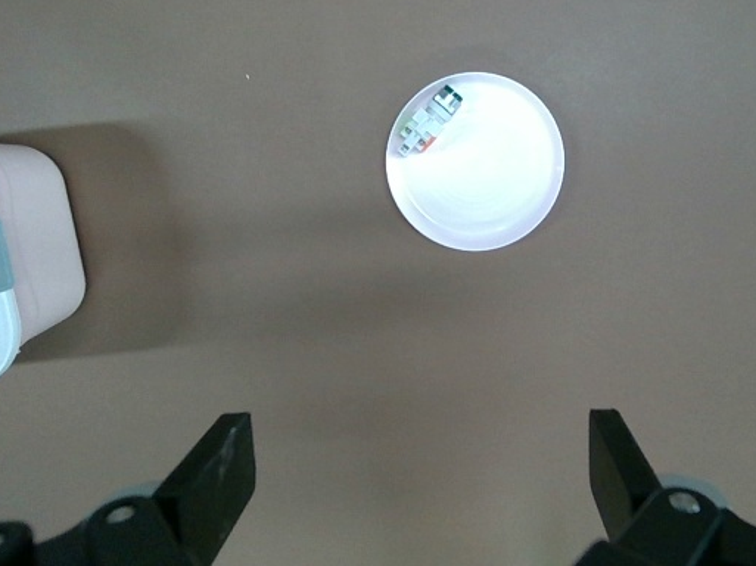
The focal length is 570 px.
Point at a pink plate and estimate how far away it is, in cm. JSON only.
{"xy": [500, 189], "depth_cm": 60.6}
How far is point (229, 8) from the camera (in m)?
0.594
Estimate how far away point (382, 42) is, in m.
0.594
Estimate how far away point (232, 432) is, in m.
0.136
